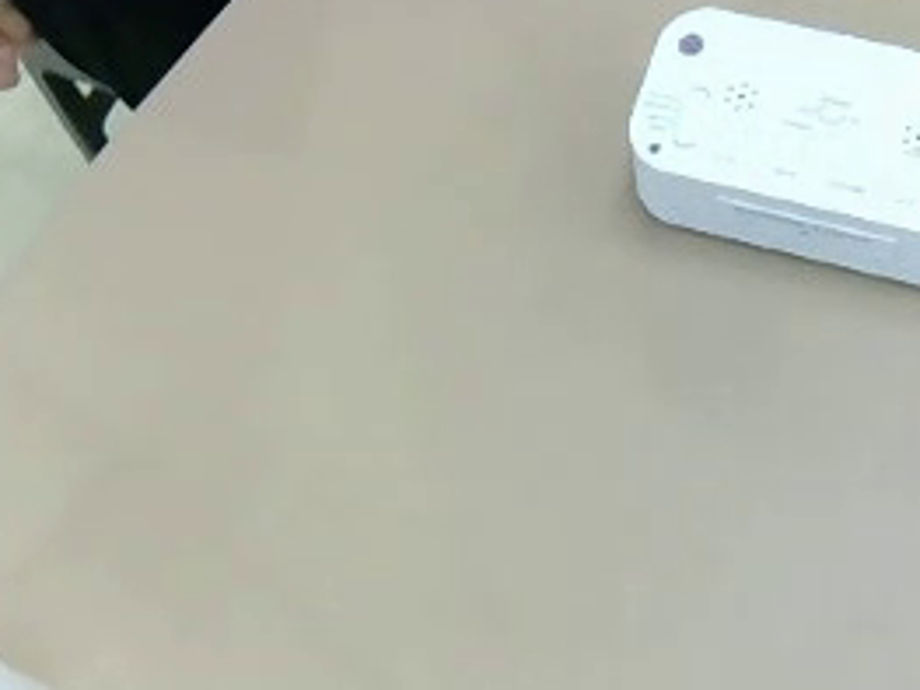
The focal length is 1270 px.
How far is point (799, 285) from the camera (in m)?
0.459
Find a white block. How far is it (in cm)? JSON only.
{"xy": [830, 148], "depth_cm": 42.3}
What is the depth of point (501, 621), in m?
0.437
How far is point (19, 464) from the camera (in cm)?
48.6
